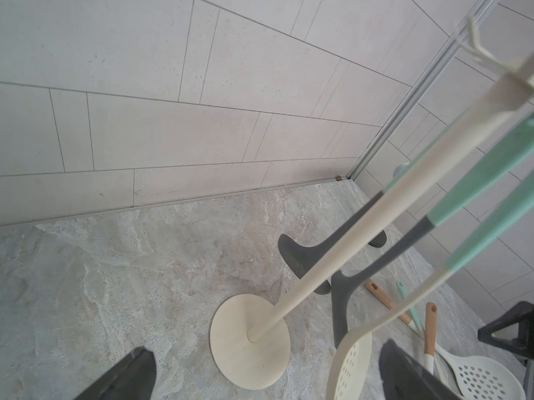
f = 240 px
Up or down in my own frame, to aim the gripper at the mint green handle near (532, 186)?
up

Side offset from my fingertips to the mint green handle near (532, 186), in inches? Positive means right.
5.5

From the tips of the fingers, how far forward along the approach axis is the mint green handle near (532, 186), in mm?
59

